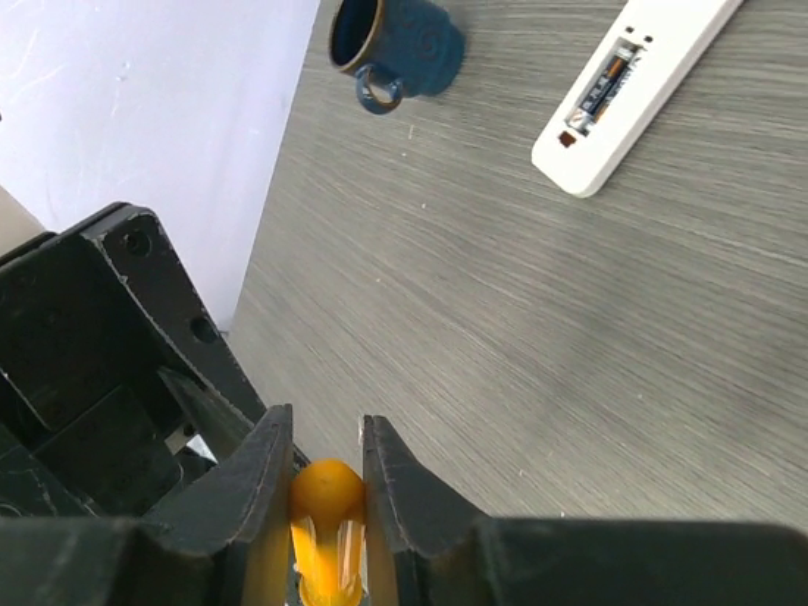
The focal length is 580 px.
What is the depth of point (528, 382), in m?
0.34
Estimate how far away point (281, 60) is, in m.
0.66
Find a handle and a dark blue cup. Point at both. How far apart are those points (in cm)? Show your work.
Handle: at (375, 106), depth ≈ 39.0 cm
Dark blue cup: at (401, 47), depth ≈ 37.4 cm
Difference across the image ≈ 3.6 cm
Depth difference = 39.0 - 37.4 = 1.6 cm
Distance = √(difference across the image² + depth difference²) = √(3.6² + 1.6²) = 3.9 cm
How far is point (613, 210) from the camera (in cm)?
29.7
